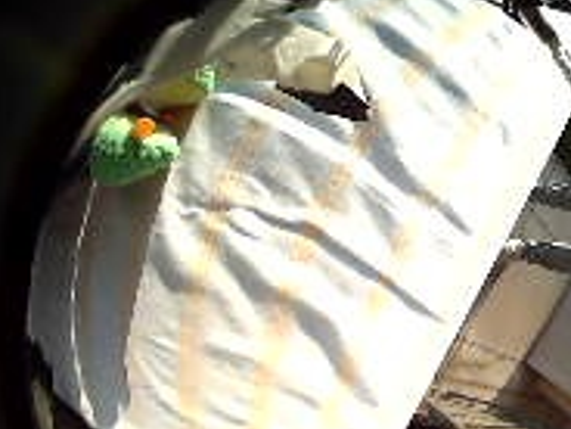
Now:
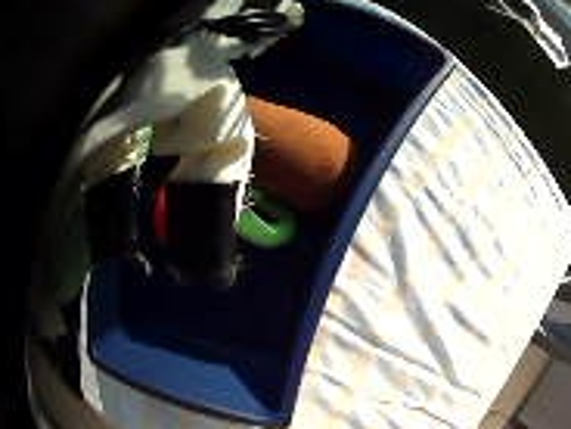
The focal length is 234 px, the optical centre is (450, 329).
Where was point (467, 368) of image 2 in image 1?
[425, 143]
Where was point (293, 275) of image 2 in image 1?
out of view
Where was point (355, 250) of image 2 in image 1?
out of view
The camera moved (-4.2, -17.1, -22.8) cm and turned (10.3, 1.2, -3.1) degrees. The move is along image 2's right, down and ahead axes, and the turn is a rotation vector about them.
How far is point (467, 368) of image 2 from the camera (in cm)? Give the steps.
Match in image 1: (425, 143)
Lens distortion: too large to triangulate
Depth by eye: about 38.7 cm
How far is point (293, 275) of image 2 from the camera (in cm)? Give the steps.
Match in image 1: out of view, so can't triangulate
Depth by eye: about 21.3 cm
